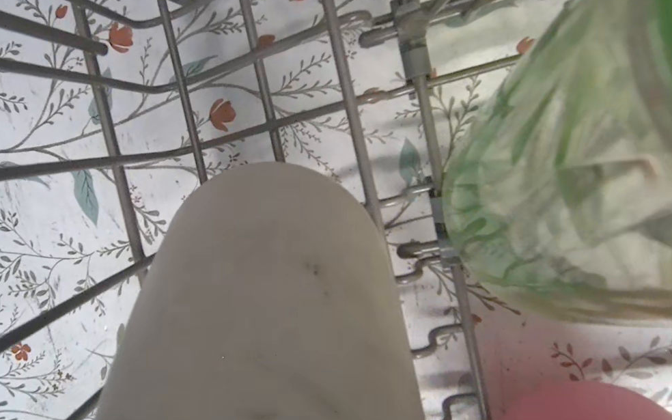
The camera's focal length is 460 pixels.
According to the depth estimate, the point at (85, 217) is 259 millimetres from the camera.
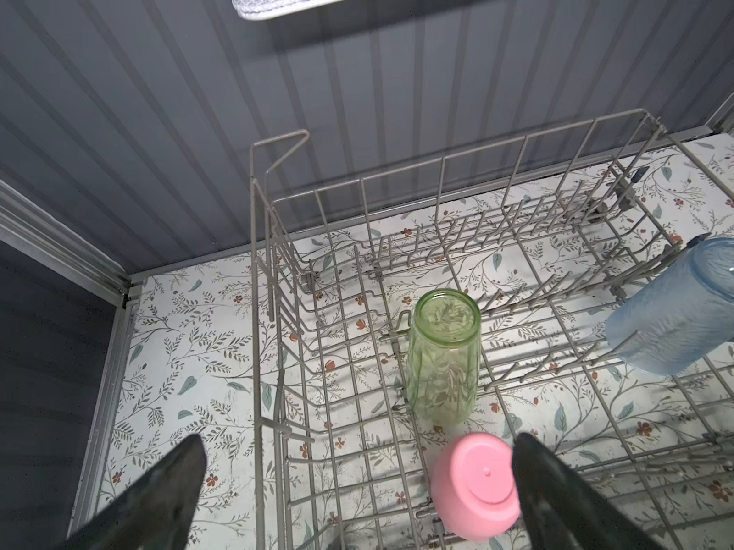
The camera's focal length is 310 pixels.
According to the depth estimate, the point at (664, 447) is 350 millimetres from the camera.
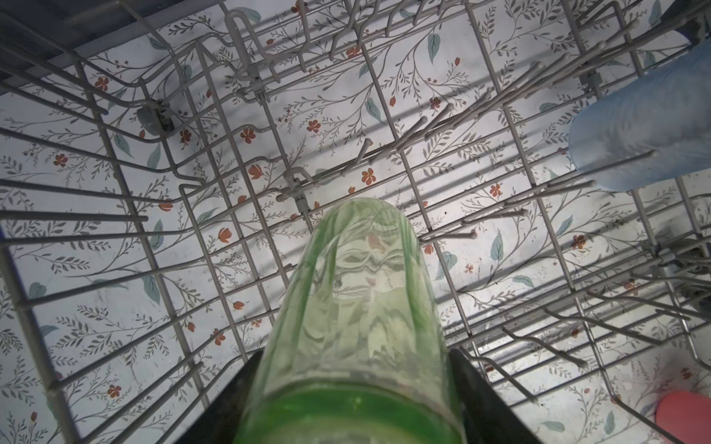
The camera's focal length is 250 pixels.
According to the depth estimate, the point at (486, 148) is 278 millimetres from the camera.
